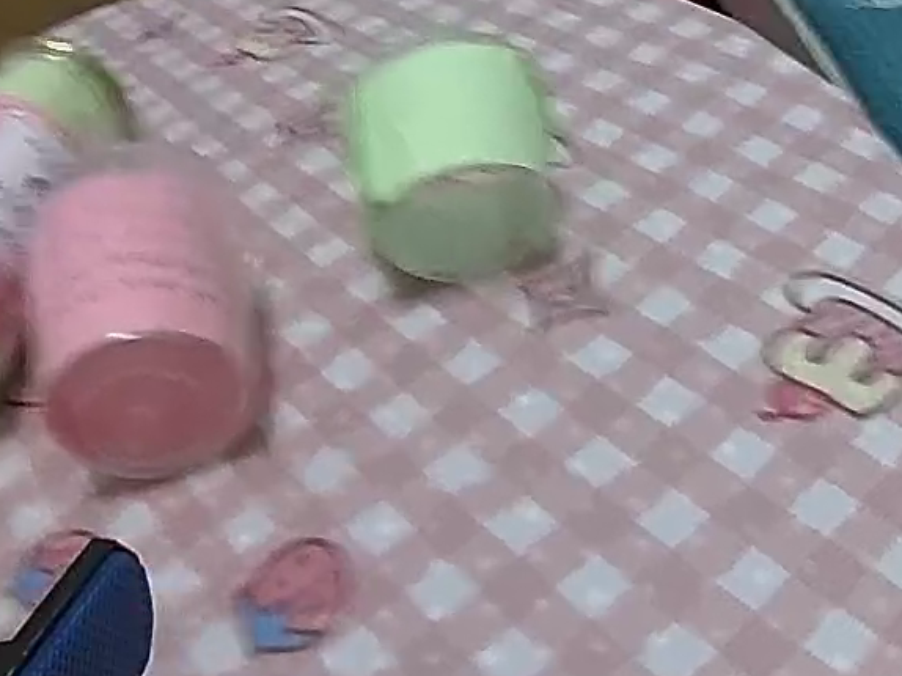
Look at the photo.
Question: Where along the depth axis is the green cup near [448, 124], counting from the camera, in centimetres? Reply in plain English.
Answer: Somewhere near 25.4 cm.

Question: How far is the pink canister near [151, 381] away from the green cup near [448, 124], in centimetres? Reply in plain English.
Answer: Around 10.1 cm, point to point.

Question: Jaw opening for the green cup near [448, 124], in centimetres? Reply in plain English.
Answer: Close to 5.5 cm.

